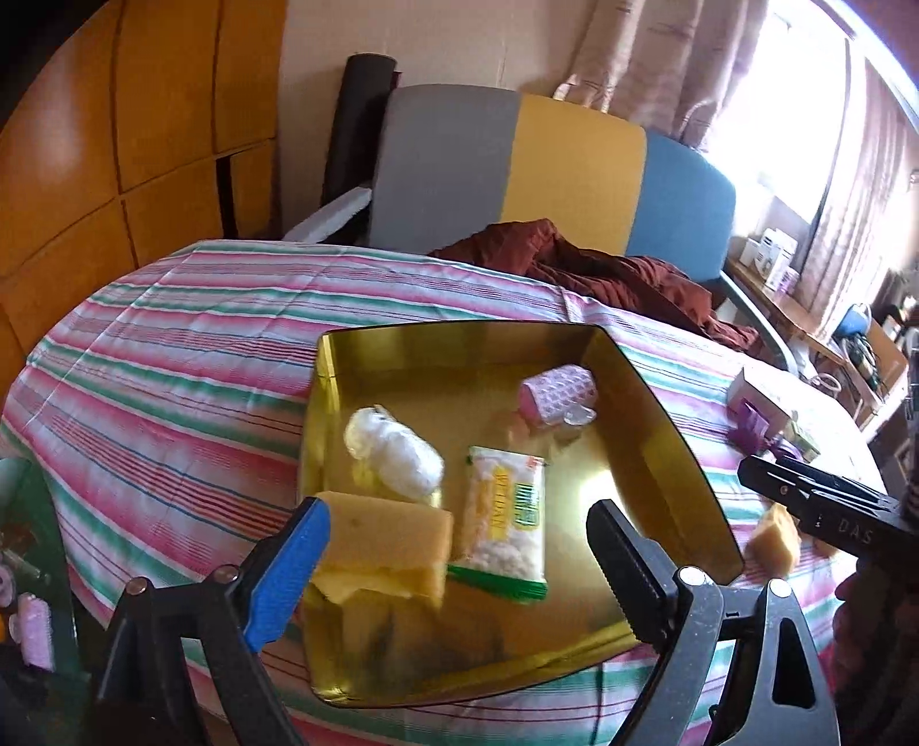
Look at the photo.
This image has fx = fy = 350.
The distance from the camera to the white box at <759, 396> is 13.4 in.
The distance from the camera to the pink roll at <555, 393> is 11.3 in.
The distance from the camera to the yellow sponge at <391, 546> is 6.4 in.
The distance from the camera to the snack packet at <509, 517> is 8.3 in.
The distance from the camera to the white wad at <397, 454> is 8.8 in.
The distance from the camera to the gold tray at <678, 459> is 9.5 in.
